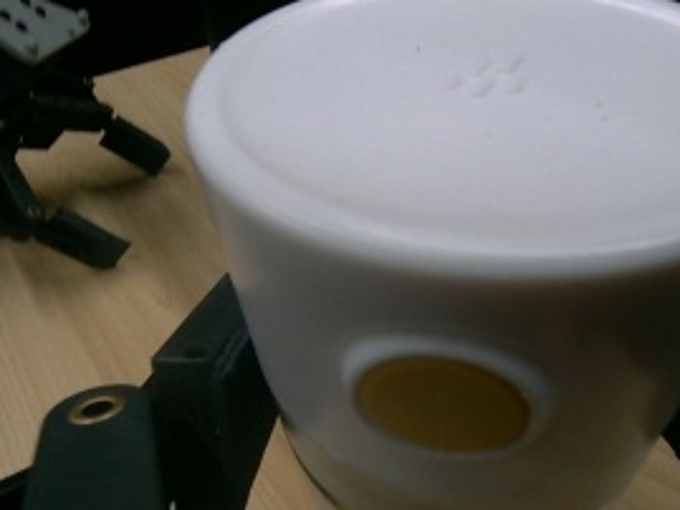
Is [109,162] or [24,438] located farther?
[109,162]

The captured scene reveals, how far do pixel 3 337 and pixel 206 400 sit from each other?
200 millimetres

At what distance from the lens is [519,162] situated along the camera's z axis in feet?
0.171

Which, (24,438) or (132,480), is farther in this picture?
(24,438)

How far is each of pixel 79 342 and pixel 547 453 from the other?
21.3 cm

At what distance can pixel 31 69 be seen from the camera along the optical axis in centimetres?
24.5

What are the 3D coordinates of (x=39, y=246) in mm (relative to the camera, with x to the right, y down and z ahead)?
(-141, -4, 277)

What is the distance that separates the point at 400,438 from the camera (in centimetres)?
6.2

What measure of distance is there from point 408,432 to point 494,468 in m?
0.011

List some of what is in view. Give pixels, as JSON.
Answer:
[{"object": "white cap", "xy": [496, 188]}]

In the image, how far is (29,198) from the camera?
0.781 ft

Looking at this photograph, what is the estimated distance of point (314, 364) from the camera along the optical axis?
0.200 feet

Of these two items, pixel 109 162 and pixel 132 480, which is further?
pixel 109 162

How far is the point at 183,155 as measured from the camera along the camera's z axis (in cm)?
33.6

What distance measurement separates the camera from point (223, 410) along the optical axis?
2.91 inches

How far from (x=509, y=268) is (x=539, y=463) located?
2.9 cm

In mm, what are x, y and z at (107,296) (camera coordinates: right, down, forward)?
(-99, 18, 250)

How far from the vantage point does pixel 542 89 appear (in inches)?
2.36
